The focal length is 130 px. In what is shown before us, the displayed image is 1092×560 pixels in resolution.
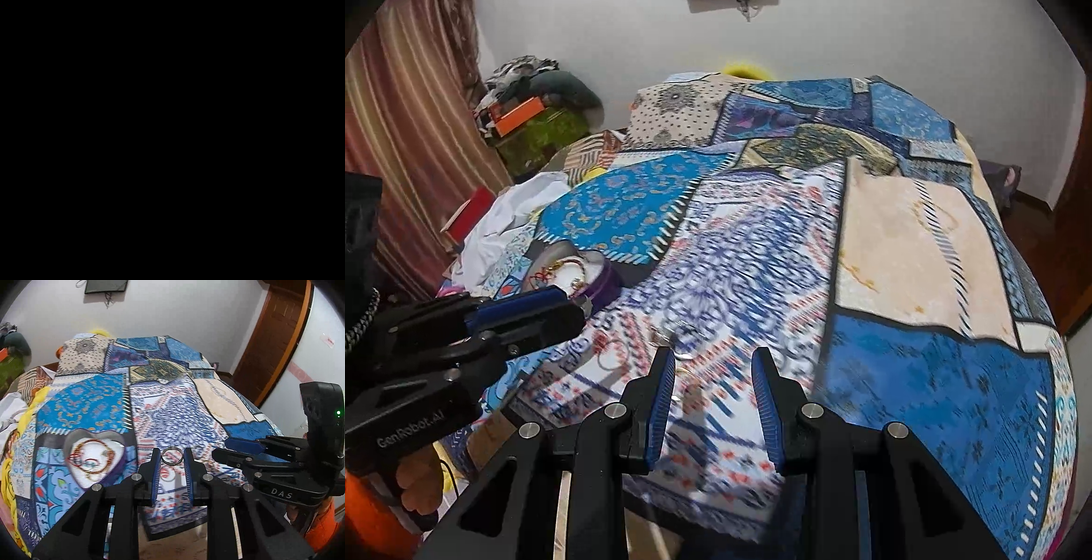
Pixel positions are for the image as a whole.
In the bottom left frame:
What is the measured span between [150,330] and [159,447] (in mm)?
1453

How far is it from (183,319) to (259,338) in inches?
47.49

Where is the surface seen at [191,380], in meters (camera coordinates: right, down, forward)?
(0.050, -0.100, 0.336)

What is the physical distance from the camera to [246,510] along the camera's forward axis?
49mm

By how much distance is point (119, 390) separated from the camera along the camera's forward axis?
298 millimetres

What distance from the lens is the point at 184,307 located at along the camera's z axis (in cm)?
108.3

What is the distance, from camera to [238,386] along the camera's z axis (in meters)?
1.988

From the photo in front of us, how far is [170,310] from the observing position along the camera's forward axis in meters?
1.073

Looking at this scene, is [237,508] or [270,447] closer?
[237,508]

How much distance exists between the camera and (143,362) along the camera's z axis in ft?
1.511

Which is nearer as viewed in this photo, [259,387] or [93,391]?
[93,391]

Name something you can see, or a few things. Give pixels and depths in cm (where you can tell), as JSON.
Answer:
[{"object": "patchwork bedspread", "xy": [172, 414], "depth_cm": 22.8}, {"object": "purple heart-shaped box", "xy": [95, 459], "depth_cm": 15.9}, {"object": "wooden door", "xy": [276, 336]}, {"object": "silver bangle", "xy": [172, 457]}]

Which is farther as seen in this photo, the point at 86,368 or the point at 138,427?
the point at 86,368

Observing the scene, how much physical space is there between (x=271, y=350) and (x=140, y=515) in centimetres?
209.3

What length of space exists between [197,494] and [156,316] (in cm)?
154.0

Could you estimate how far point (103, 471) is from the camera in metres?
0.150

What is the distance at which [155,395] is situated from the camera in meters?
0.308

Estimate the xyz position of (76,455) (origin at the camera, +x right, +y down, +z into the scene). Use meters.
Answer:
(-0.139, 0.054, 0.150)
